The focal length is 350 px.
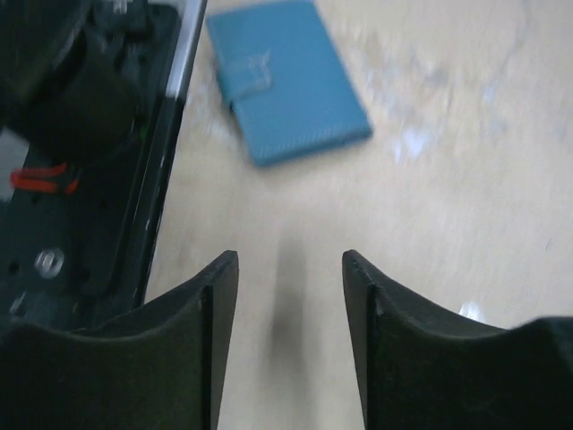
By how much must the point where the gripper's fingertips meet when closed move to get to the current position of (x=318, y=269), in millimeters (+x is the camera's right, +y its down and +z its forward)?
(16, 12, 50)

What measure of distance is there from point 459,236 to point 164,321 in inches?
7.01

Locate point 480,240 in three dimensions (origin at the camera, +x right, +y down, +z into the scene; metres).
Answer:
(0.108, 0.012, 0.201)

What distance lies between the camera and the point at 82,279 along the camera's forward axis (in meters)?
0.189

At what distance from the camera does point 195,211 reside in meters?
0.211

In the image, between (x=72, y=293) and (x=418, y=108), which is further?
(x=418, y=108)

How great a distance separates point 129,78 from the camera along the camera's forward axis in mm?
225

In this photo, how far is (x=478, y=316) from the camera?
189mm

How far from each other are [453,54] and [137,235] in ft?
0.773

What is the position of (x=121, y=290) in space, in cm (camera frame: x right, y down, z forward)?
(-9.5, 3.9, 19.3)

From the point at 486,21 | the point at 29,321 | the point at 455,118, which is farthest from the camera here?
the point at 486,21

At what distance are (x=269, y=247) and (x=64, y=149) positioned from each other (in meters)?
0.117

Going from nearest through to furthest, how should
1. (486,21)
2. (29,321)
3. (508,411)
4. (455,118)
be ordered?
(508,411)
(29,321)
(455,118)
(486,21)

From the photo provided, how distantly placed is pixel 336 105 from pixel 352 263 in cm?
11.7

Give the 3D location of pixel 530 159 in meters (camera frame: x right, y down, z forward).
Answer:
(0.146, -0.037, 0.214)

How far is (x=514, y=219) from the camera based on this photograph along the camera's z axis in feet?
0.668

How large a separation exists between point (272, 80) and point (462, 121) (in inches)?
4.83

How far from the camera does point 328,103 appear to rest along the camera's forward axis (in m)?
0.207

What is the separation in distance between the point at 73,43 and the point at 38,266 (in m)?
0.124

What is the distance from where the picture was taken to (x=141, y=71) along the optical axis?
227mm

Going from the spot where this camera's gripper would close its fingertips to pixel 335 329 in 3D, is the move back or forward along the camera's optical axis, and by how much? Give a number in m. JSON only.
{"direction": "forward", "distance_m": 0.040}

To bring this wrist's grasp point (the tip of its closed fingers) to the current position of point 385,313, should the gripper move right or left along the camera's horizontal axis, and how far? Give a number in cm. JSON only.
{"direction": "right", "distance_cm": 2.3}

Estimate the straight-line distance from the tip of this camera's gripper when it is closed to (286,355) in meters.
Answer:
0.067

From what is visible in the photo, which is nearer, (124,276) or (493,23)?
(124,276)

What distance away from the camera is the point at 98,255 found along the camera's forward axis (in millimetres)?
192

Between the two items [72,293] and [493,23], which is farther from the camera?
[493,23]

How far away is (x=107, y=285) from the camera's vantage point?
188 millimetres
